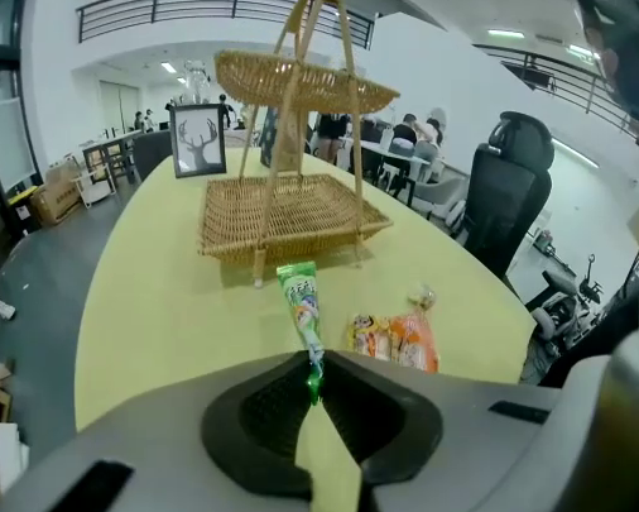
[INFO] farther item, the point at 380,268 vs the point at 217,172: point at 217,172
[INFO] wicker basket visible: Yes.
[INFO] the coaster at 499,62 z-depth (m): No coaster visible.
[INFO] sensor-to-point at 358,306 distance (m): 0.222
